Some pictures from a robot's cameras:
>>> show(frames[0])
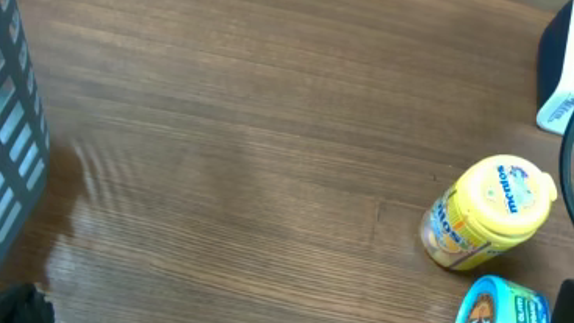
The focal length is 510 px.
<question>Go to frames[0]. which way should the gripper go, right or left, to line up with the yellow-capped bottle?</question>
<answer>right</answer>
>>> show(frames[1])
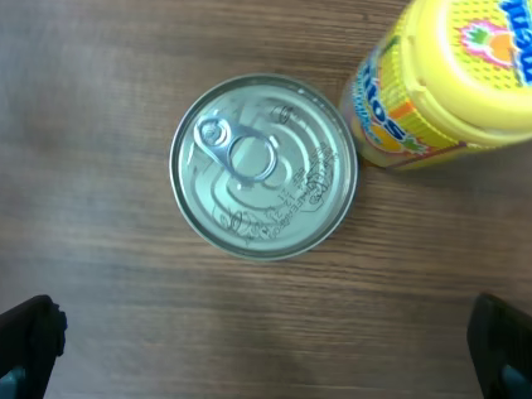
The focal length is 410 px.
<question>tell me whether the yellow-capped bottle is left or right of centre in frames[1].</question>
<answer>right</answer>
